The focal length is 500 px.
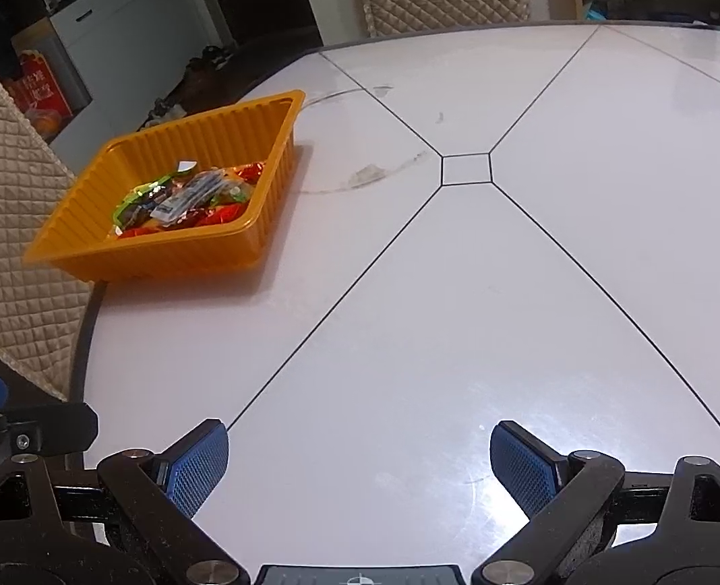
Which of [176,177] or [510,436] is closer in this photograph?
[510,436]

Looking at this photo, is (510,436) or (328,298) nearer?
(510,436)

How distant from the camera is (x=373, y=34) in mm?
1234

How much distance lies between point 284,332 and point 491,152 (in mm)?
257

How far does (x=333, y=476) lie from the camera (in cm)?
28.8

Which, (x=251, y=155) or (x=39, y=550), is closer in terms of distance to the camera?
(x=39, y=550)

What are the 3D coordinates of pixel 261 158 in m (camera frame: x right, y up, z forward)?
(-0.108, 0.147, 0.532)

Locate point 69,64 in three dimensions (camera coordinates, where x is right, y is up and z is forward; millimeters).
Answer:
(-1338, 1064, 1873)

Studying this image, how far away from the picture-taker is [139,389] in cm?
37.0

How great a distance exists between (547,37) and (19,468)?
73.8 centimetres

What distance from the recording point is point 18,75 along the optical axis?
69.61 inches

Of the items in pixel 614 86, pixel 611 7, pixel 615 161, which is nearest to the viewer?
pixel 615 161

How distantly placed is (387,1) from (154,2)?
198.7 centimetres

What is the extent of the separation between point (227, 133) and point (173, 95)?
8.137 ft

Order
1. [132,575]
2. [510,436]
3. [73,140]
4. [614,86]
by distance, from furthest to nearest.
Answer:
[73,140]
[614,86]
[510,436]
[132,575]

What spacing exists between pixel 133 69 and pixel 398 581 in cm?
284.4

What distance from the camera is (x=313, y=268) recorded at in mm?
407

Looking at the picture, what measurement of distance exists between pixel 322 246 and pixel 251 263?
64 mm

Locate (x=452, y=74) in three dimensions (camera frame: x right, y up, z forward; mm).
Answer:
(115, 272, 578)

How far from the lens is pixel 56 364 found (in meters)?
0.901

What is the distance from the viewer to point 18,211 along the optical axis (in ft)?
2.770

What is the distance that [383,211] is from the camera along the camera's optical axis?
43.4cm

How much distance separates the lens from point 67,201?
0.482 metres
